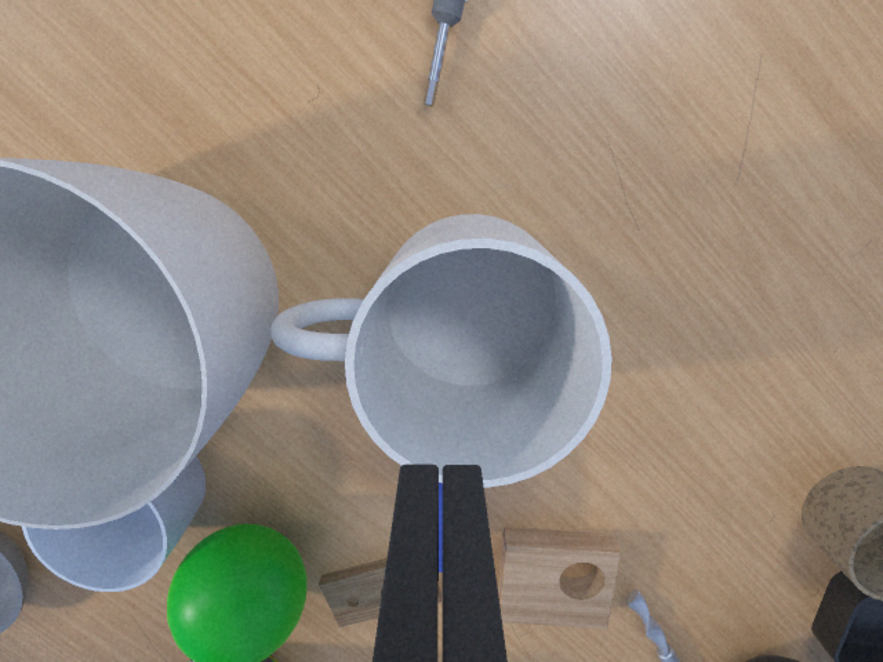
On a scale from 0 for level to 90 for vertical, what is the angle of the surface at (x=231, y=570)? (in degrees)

approximately 62°

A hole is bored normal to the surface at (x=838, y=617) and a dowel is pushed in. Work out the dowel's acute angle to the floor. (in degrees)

approximately 0°

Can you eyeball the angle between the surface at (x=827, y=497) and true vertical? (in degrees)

approximately 2°

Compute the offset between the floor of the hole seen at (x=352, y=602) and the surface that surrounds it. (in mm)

approximately 3mm

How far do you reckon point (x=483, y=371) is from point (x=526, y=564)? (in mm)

approximately 110mm

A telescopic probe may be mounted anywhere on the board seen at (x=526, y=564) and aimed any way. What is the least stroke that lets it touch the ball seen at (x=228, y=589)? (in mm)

approximately 105mm

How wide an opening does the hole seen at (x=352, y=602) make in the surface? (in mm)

approximately 7mm

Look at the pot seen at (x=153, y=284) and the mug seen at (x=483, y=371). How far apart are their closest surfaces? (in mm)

approximately 7mm

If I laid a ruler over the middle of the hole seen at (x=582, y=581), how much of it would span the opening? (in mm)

approximately 25mm

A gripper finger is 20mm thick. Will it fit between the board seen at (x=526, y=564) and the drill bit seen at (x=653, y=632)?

no

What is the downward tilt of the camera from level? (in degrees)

approximately 73°

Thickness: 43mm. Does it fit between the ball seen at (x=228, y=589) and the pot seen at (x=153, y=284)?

yes

